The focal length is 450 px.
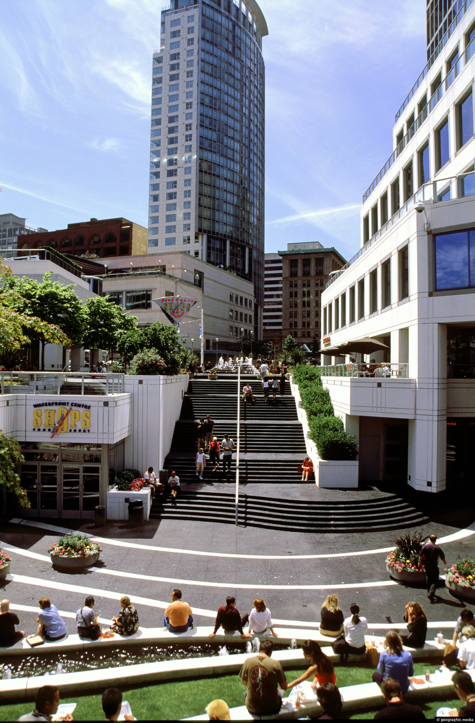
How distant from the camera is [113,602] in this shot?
10.8 m

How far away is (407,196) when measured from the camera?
1100 inches

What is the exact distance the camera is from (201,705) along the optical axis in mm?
7059

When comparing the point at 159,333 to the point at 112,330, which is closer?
the point at 159,333

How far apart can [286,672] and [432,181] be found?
17961 mm

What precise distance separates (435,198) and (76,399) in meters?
16.4

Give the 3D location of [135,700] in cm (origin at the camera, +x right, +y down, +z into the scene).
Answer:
(-166, 548, 729)

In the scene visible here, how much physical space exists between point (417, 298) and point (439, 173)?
9.07m

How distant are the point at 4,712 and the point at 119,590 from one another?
451 cm

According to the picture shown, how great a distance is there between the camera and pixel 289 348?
250 ft

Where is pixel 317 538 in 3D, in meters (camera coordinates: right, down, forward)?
(2.76, 6.07, 15.48)

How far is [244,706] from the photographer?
677cm

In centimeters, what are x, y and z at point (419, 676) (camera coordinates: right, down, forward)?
(301, 521, 746)

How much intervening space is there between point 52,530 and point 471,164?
22.7 metres

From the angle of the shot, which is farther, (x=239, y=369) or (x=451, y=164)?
(x=239, y=369)

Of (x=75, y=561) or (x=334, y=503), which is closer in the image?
(x=75, y=561)

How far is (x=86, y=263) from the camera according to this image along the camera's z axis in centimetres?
6512

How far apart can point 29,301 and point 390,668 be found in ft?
70.4

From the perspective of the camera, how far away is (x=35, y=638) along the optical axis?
877cm

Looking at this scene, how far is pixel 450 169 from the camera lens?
2206cm

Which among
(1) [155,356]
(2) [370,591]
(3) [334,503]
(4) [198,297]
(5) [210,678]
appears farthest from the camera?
(4) [198,297]

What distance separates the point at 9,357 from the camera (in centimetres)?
2109

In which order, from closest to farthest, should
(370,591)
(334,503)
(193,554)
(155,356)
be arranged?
1. (370,591)
2. (193,554)
3. (334,503)
4. (155,356)
